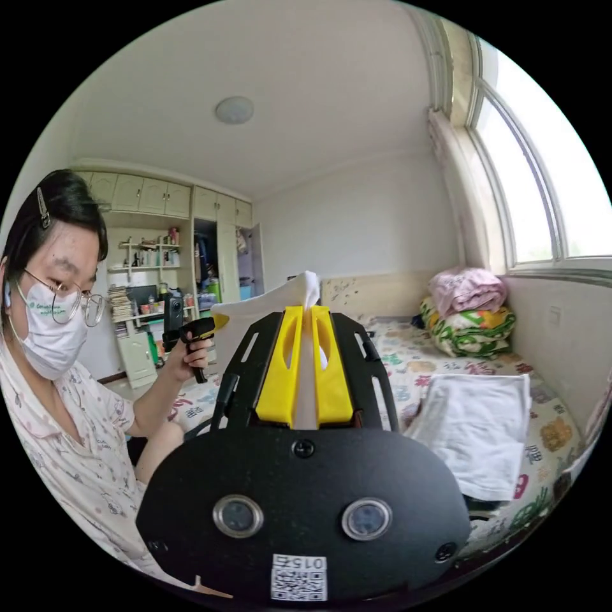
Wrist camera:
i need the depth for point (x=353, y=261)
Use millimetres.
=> 2736 mm.
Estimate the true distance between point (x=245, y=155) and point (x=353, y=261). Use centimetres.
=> 250.5 cm.
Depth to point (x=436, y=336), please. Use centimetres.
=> 119.4 cm.
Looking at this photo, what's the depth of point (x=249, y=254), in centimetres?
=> 386.6 cm.
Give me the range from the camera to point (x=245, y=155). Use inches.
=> 84.8 in.
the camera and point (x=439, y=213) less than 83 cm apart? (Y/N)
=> N.
